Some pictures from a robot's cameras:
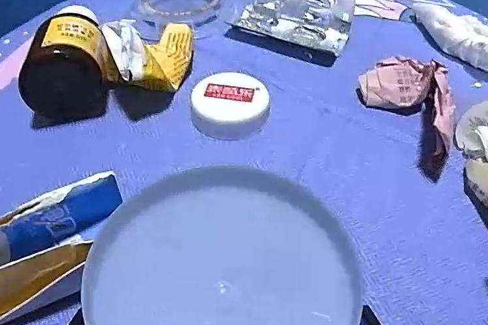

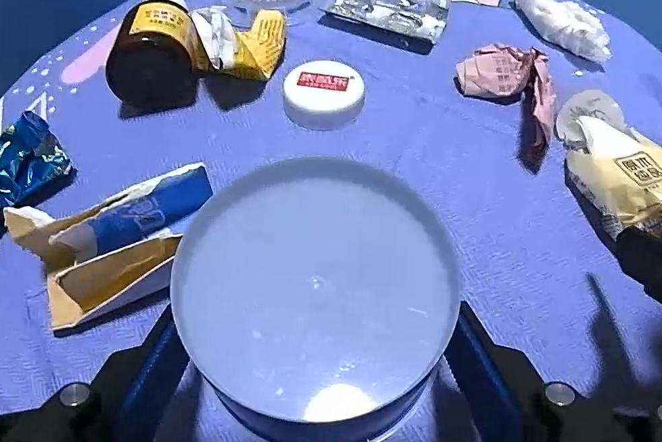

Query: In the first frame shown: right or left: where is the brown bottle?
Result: Left
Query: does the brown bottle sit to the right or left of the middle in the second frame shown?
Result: Left
